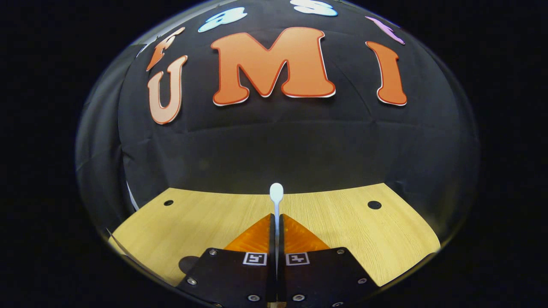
What's the straight distance from pixel (x=258, y=101) over to pixel (x=242, y=106)? Measure in centimetres. -> Roughly 5.0 cm.
When you look at this picture and think about how far things are from the camera, which would you say is nearer, pixel (x=157, y=166) or pixel (x=290, y=91)? -> I'd say pixel (x=290, y=91).
Am I right that pixel (x=304, y=93) is closer to the camera than pixel (x=340, y=233), or not? Yes or no? -> no
How much depth separates pixel (x=362, y=231) from pixel (x=242, y=106)? Measure in centimetres. -> It's 11.3 cm farther away.
How far back from the lens is pixel (x=258, y=101)? Measure in centimetres. -> Estimated at 35.2 cm.
